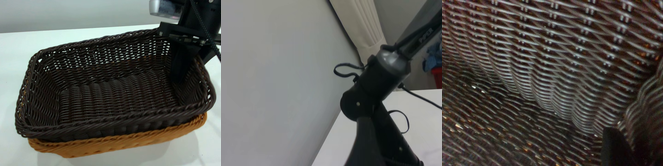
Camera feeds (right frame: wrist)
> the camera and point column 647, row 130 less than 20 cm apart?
yes
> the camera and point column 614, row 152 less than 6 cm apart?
no
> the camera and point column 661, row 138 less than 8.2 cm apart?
no
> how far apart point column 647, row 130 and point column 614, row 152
3.6 cm
